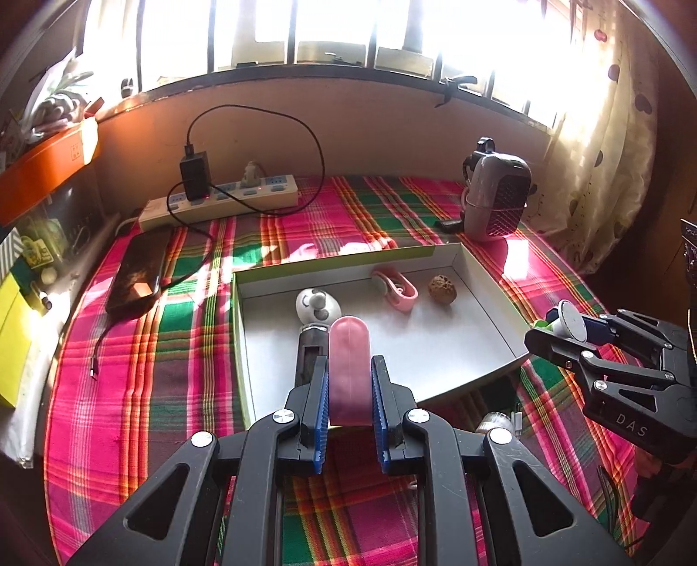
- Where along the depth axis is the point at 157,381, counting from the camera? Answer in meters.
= 0.175
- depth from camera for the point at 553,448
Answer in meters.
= 0.155
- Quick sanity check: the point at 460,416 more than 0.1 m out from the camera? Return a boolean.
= true
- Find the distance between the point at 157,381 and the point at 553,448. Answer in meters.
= 0.346
